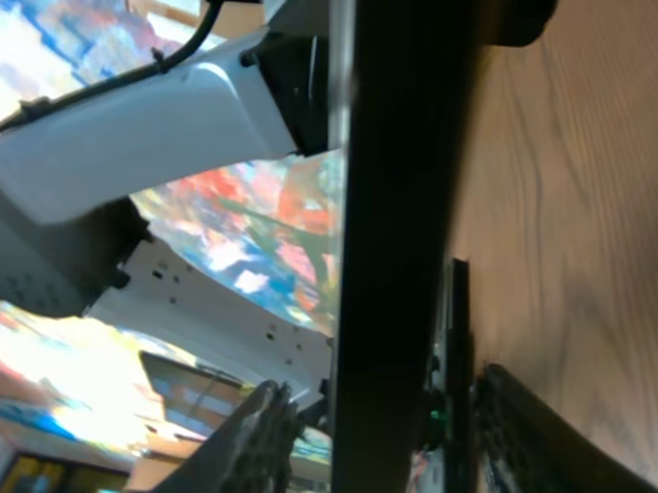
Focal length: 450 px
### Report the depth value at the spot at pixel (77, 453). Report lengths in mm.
about 4335 mm

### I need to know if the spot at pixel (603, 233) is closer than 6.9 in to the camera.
no

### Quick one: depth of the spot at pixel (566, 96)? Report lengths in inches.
about 17.2 in

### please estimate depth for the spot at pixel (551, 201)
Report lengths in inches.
about 16.1 in

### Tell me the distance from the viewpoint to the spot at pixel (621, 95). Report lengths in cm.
about 35.2 cm

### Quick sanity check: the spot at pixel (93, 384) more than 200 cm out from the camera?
yes

